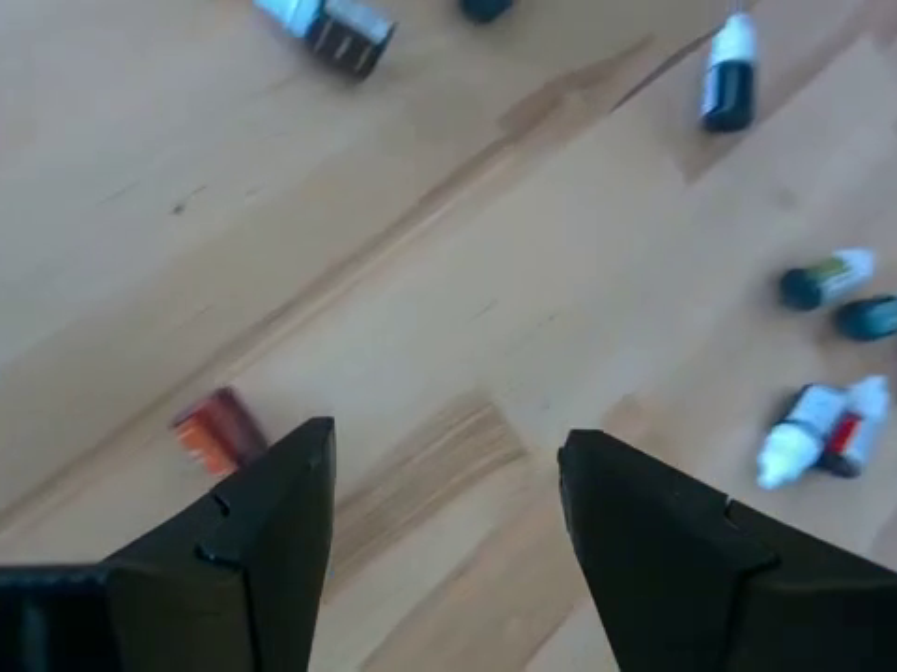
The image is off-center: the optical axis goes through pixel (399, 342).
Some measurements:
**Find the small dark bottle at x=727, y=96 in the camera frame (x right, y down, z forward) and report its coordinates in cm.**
[13.1, -9.9, 24.0]

